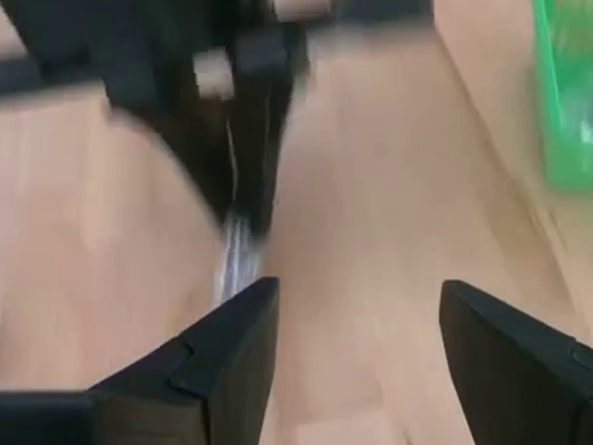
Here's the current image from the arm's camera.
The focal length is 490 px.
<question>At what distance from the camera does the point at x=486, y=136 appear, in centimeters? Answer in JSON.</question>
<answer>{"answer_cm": 25.5}</answer>
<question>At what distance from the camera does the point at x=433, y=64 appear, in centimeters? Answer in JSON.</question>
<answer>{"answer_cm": 28.3}</answer>
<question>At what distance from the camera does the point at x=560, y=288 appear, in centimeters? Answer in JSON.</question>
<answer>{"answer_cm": 21.1}</answer>
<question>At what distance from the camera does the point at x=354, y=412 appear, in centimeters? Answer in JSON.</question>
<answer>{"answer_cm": 20.5}</answer>
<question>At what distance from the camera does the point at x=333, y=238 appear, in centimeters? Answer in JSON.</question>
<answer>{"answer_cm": 24.5}</answer>
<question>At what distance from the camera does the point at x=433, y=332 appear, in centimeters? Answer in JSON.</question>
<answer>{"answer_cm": 21.4}</answer>
